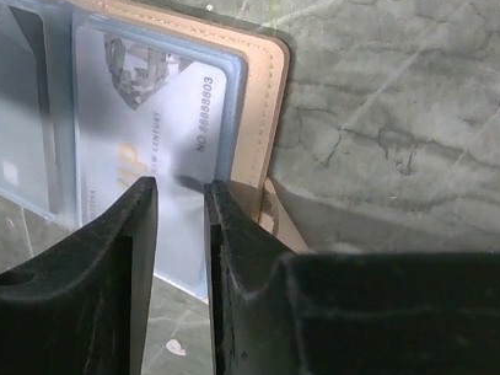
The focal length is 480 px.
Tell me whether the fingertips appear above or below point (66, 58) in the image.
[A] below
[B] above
[A] below
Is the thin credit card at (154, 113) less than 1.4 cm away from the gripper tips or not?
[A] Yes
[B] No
[B] No
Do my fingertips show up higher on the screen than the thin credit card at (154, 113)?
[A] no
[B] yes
[A] no
